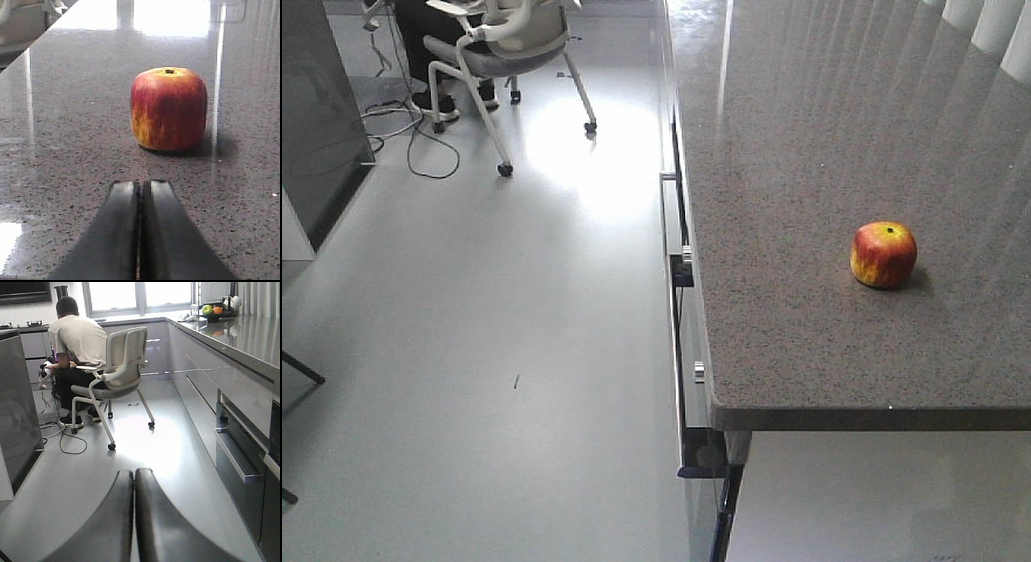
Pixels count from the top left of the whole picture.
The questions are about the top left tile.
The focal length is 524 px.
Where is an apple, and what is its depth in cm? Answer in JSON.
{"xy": [169, 110], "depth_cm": 41.8}
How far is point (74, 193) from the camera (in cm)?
37.5
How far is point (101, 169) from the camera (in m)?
0.410
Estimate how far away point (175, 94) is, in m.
0.417
